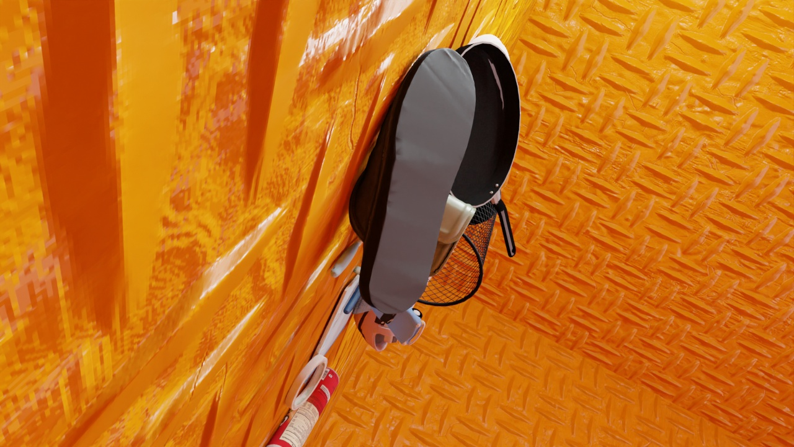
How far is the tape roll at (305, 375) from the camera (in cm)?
88.8
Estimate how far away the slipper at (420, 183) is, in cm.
57.8
